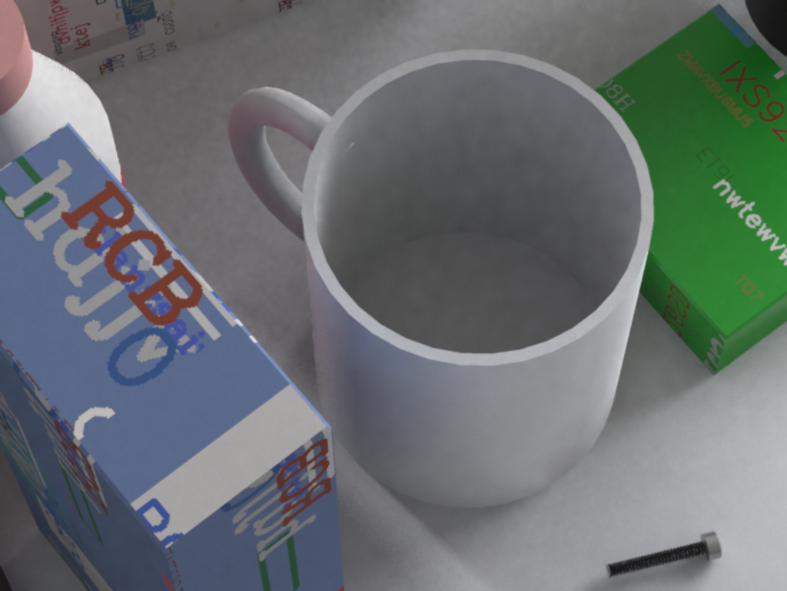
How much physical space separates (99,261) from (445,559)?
0.662ft

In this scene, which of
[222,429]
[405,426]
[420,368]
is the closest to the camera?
[222,429]

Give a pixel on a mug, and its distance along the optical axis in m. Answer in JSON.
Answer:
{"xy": [462, 261], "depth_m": 0.662}

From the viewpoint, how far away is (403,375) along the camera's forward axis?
0.558 m

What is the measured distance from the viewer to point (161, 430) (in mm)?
444

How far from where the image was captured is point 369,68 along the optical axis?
0.692 meters

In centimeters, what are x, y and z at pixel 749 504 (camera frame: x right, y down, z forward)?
(9.8, 5.7, 63.6)

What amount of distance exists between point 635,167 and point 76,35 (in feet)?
0.614

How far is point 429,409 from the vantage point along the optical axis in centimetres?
57.1

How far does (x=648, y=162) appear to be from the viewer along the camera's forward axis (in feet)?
2.128

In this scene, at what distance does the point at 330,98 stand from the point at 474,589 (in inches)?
6.18

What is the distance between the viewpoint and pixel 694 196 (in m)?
0.644

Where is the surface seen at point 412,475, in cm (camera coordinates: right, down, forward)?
(0.5, 4.8, 62.0)

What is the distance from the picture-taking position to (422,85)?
582 millimetres

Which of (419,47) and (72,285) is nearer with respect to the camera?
(72,285)

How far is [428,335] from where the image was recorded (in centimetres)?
65.2

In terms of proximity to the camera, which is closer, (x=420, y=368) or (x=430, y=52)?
(x=420, y=368)

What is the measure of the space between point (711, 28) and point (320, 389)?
155 millimetres
